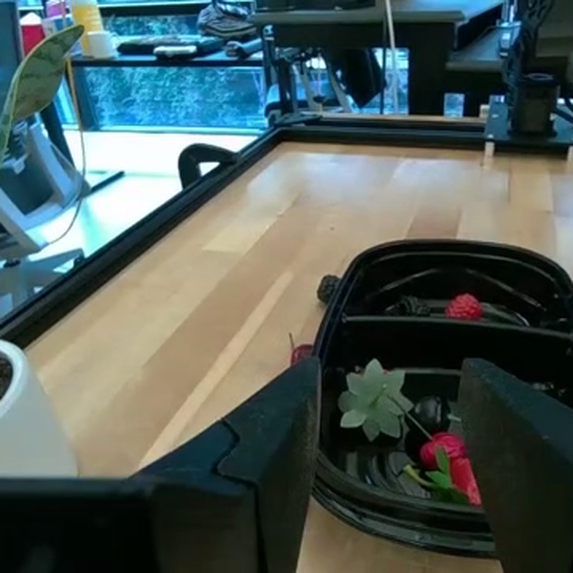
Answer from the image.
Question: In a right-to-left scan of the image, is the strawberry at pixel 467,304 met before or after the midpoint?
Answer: Before.

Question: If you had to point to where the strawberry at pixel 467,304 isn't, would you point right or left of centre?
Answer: Left.

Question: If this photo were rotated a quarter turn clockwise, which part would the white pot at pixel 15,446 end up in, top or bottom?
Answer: Top.

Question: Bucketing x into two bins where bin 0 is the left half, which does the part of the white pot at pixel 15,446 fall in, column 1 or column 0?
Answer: Column 0.

